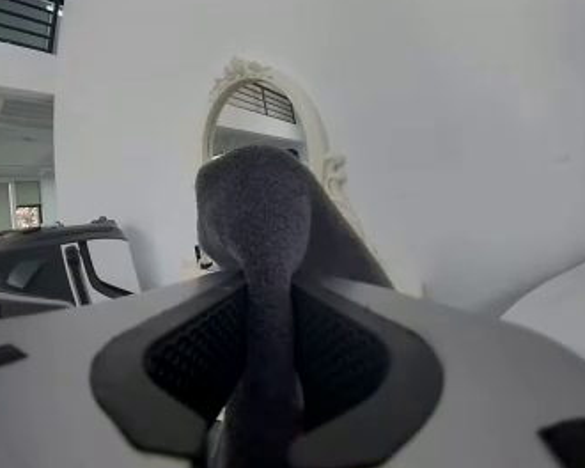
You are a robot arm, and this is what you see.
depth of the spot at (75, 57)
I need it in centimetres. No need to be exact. roughly 147 cm
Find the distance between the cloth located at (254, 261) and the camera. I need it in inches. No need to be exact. roughly 4 in
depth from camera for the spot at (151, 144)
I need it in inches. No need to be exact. roughly 45 in
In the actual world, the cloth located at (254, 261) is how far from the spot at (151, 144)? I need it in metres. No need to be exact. roughly 1.32 m
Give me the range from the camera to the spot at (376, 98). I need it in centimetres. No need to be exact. roughly 70 cm
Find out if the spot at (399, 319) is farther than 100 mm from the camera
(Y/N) N
